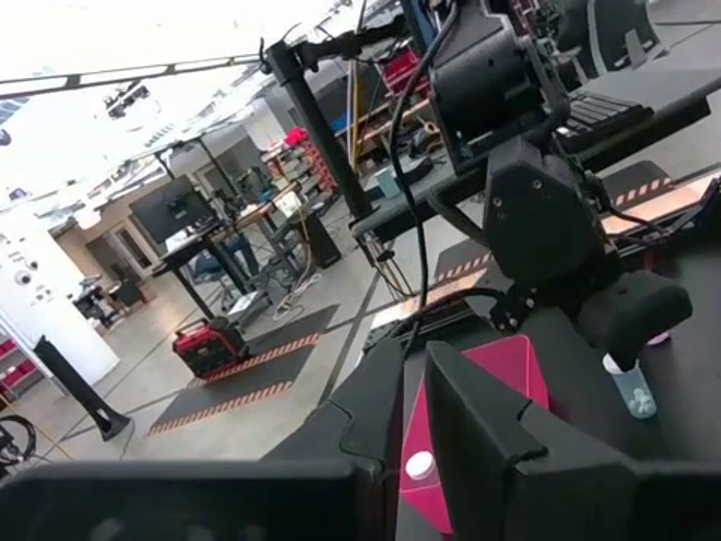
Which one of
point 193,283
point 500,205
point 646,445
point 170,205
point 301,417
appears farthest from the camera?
point 193,283

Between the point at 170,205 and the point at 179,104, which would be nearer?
the point at 170,205

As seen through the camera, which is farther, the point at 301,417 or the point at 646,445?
the point at 301,417

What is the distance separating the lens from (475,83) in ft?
1.06

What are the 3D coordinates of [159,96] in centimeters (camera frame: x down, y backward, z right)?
(-184.6, -521.4, -213.4)

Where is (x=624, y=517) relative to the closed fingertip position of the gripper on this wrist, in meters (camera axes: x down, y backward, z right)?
(-0.001, 0.073, 0.007)

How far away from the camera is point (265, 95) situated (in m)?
5.33

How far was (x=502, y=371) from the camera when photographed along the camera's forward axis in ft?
1.76

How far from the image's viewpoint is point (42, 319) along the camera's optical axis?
4492 millimetres

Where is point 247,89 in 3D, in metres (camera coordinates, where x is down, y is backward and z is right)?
(-1.971, -5.329, -1.234)

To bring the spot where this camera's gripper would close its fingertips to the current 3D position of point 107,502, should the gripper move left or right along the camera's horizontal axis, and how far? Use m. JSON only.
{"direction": "left", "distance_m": 0.031}

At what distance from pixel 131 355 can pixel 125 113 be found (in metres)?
2.59

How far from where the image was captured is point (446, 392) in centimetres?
8.2

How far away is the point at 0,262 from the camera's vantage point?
4330 mm

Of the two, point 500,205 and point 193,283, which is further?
point 193,283

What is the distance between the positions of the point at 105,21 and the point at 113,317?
9.640 ft

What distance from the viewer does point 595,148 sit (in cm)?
92.3

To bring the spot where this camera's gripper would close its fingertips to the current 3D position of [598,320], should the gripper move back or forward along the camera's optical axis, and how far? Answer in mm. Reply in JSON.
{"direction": "forward", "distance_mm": 205}

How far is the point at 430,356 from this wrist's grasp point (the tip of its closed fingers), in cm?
1.5

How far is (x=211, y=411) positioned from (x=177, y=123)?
132.86 inches

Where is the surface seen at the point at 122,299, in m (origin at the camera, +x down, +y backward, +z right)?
(0.331, -5.490, -2.671)

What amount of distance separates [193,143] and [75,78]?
1.30 metres

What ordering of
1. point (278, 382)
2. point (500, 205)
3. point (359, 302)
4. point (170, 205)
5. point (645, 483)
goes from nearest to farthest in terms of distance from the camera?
point (645, 483) < point (500, 205) < point (278, 382) < point (359, 302) < point (170, 205)

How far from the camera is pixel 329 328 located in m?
3.44

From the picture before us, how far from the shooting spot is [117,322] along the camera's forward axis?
5402 millimetres

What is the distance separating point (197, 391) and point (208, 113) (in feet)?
10.12

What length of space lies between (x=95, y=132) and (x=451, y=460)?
5.92 meters
